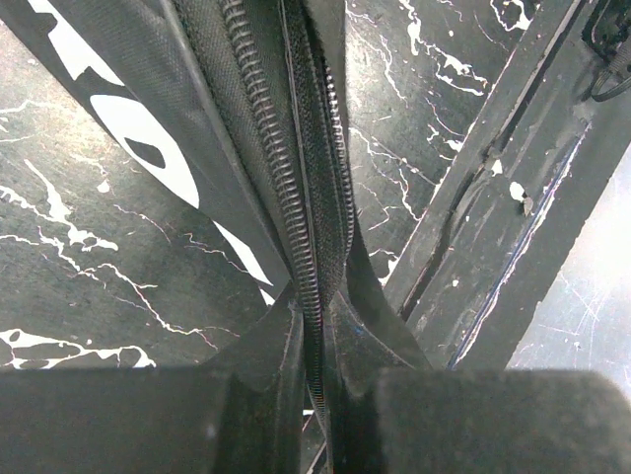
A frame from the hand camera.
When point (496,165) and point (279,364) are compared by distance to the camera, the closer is point (279,364).
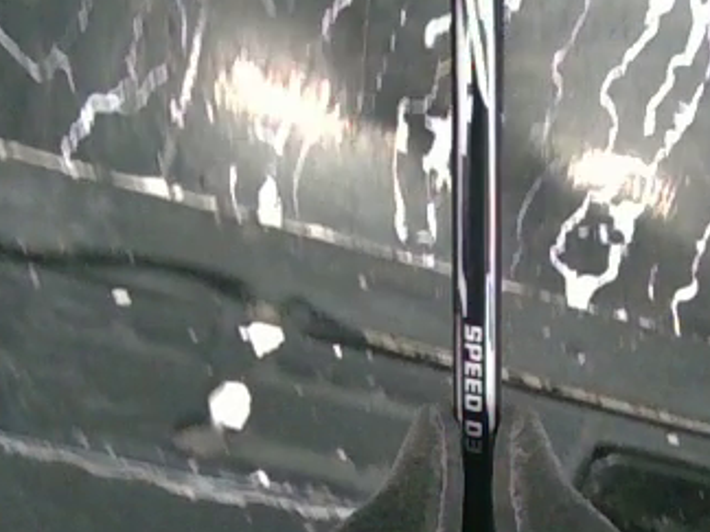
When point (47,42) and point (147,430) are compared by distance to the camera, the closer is point (47,42).
